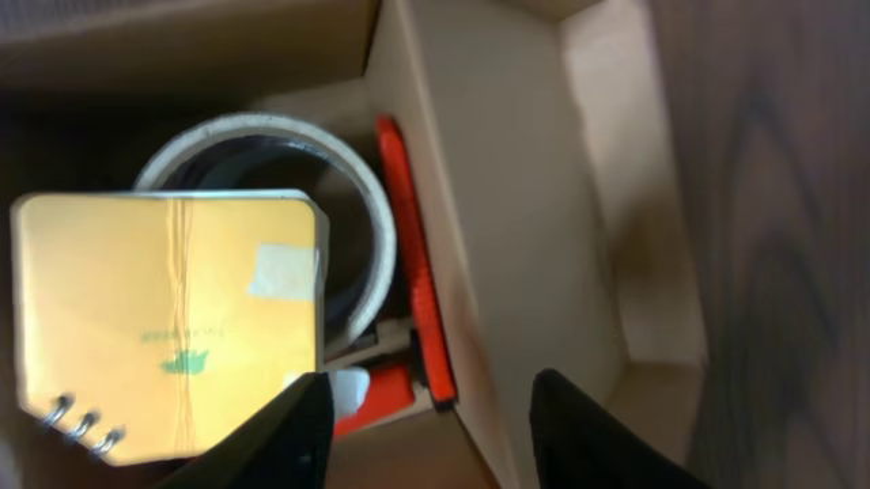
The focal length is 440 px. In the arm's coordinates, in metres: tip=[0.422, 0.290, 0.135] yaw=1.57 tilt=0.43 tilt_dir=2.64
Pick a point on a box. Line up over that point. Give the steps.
Box: at (123, 69)
Spot straight below the gripper: (374, 294)
Offset right in the picture ≈ -0.087 m
Offset up in the picture ≈ 0.088 m
Picture right, in the arm's axes = (cos(yaw), sin(yaw)) = (cos(1.57), sin(1.57)) = (0.001, 1.000)
Picture up, in the arm's axes = (-sin(yaw), cos(yaw)) = (-1.000, 0.001)
Move = offset right × picture right + offset up × picture up = -0.087 × (0.001, 1.000) + 0.088 × (-1.000, 0.001) = (-0.088, -0.087) m
New position = tip + move = (0.422, 0.290) + (-0.088, -0.087) = (0.334, 0.203) m
Distance to move = √((-0.088)² + (-0.087)²) = 0.124 m
Lined up to begin with (within 0.02 m)? 0.124 ≥ 0.02, so no
